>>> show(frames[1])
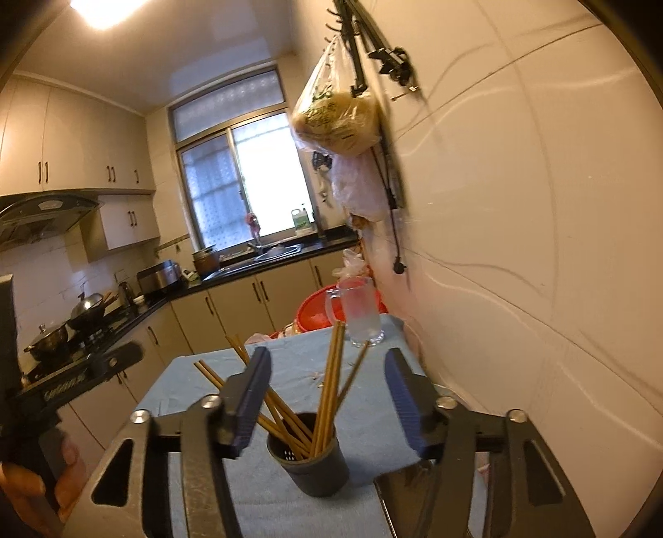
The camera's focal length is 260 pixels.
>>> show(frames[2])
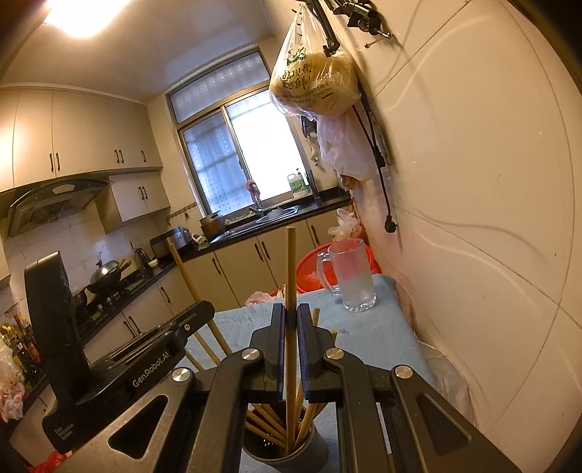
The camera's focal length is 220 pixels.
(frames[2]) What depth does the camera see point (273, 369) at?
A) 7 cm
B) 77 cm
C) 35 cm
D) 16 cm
A

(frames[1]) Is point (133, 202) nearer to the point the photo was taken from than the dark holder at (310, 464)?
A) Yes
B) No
B

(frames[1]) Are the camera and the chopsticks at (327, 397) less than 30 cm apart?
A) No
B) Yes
B

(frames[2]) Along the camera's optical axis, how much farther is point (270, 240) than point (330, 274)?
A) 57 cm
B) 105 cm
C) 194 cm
A

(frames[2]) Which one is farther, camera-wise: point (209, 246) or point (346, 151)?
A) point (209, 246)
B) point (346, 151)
A

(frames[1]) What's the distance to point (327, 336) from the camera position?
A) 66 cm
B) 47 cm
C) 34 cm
A

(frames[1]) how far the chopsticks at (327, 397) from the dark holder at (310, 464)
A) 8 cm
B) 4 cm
A

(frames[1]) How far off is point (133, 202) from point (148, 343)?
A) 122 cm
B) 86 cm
A

